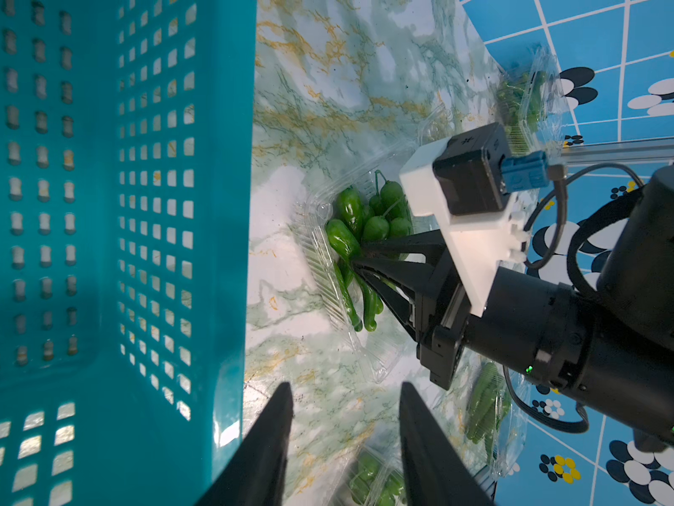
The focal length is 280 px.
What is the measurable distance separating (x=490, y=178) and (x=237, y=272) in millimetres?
110

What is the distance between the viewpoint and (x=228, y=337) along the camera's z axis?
0.11 metres

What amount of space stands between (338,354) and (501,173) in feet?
0.75

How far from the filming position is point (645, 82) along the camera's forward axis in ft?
1.43

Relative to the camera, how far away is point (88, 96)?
14.6 centimetres

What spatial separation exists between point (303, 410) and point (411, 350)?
178 mm

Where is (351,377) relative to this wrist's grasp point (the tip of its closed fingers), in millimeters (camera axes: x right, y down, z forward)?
(16, 81, 218)

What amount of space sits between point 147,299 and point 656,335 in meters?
0.24

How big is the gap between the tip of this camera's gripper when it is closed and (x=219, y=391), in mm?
46

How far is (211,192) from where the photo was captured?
9.8cm

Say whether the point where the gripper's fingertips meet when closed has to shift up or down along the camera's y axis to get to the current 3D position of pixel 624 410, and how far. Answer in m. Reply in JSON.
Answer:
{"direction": "down", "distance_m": 0.028}

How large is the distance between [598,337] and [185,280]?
202mm

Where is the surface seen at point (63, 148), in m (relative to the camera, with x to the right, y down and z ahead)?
(-0.140, -0.050, 0.143)

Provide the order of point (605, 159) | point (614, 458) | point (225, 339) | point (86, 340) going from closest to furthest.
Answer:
point (225, 339)
point (86, 340)
point (614, 458)
point (605, 159)

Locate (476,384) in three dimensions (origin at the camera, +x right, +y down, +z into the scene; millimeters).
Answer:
(272, 239, 561)

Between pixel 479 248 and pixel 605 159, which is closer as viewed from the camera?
pixel 479 248

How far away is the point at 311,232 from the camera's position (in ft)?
0.83

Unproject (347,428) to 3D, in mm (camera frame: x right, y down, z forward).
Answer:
(12, 180, 322)

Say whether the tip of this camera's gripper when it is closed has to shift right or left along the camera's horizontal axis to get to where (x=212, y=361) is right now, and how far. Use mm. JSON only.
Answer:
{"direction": "left", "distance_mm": 47}

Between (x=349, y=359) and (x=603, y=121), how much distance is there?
0.67m

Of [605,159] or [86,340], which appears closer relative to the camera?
[86,340]

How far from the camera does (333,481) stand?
1.044ft

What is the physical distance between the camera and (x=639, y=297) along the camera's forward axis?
0.426ft

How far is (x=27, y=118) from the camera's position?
0.437 feet

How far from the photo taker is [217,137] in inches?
3.77

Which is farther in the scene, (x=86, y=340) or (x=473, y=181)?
(x=86, y=340)

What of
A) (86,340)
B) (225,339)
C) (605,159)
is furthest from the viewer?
(605,159)
